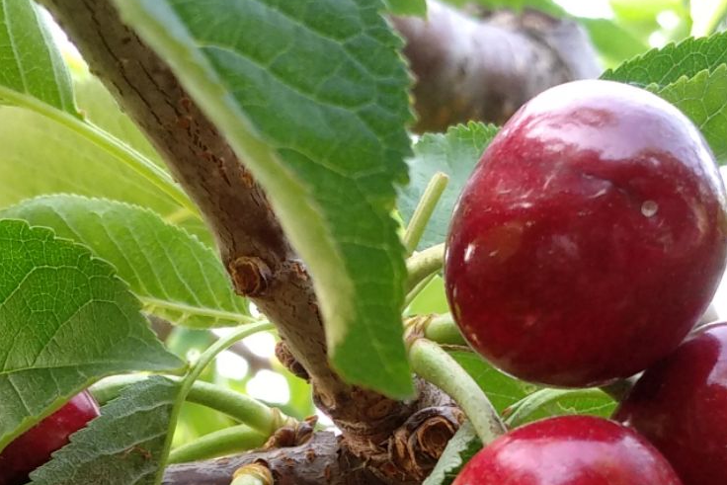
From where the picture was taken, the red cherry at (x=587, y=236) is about 17.0 cm away.
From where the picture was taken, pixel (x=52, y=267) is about 19.5 cm away.
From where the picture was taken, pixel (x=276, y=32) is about 12.3 cm away.
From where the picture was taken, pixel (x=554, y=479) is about 15.9 cm away.
